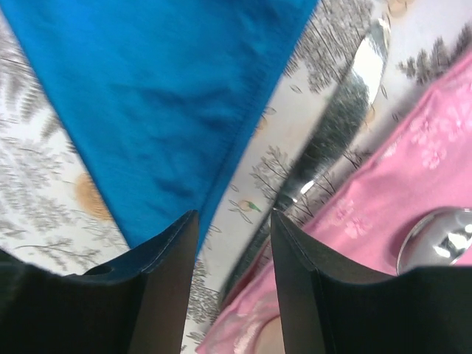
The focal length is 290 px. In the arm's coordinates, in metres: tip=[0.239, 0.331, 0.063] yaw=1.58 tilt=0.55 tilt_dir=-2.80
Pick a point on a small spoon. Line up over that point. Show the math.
Small spoon: pixel (439, 239)
Where the gripper would land: (248, 185)
Error right in the picture ≈ 0.115 m
Error up in the picture ≈ -0.020 m
Picture right, in the arm's axes = (cos(yaw), sin(yaw)) = (cos(1.58), sin(1.58)) = (-0.009, 1.000)
Picture up, in the arm's axes = (-sin(yaw), cos(yaw)) = (-1.000, -0.009)
Move = error right × picture right + error up × picture up = 0.115 × (-0.009, 1.000) + (-0.020) × (-1.000, -0.009) = (0.019, 0.115) m
Target = tip + move = (0.239, 0.331) + (0.019, 0.115) = (0.258, 0.446) m
Distance to move = √(0.019² + 0.115²) = 0.117 m
Lined up before the move (within 0.02 m)? 0.117 ≥ 0.02, so no
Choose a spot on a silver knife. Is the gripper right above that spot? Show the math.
Silver knife: pixel (344, 113)
Where the gripper would land: (248, 185)
Error right in the picture ≈ 0.054 m
Error up in the picture ≈ 0.049 m
Picture right, in the arm's axes = (cos(yaw), sin(yaw)) = (cos(1.58), sin(1.58)) = (-0.009, 1.000)
Picture up, in the arm's axes = (-sin(yaw), cos(yaw)) = (-1.000, -0.009)
Move = error right × picture right + error up × picture up = 0.054 × (-0.009, 1.000) + 0.049 × (-1.000, -0.009) = (-0.049, 0.054) m
Target = tip + move = (0.239, 0.331) + (-0.049, 0.054) = (0.190, 0.385) m
Distance to move = √((-0.049)² + 0.054²) = 0.073 m
Lined up (within 0.02 m)? 0.073 ≥ 0.02, so no
